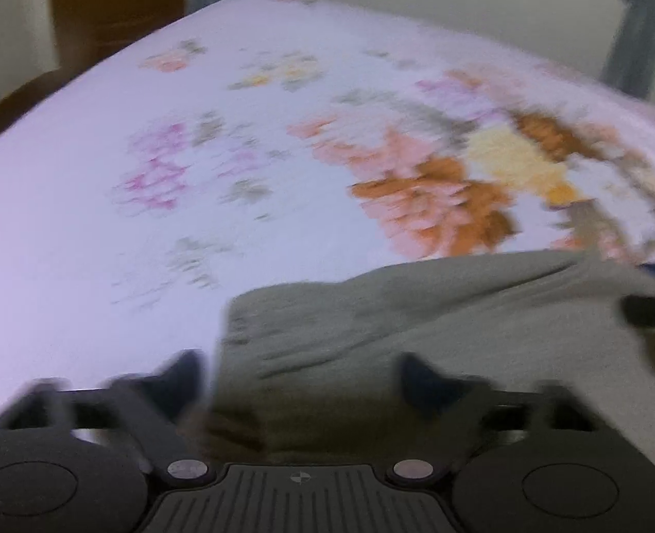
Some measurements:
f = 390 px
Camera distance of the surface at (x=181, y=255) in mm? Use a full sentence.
In camera coordinates, the surface at (x=181, y=255) has a depth of 157 mm.
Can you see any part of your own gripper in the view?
Yes, your dark gripper is visible along the bottom edge.
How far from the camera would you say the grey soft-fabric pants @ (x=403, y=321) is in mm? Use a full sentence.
The estimated depth of the grey soft-fabric pants @ (x=403, y=321) from the camera is 147 mm.
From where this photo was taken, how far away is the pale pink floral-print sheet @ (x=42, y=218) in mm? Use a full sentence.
The pale pink floral-print sheet @ (x=42, y=218) has a depth from the camera of 153 mm.
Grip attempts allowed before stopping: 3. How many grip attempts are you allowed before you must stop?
3 attempts
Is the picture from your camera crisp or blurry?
The picture is rather blurry, with soft edges and little fine detail.
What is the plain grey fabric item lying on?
A floral-print sheet
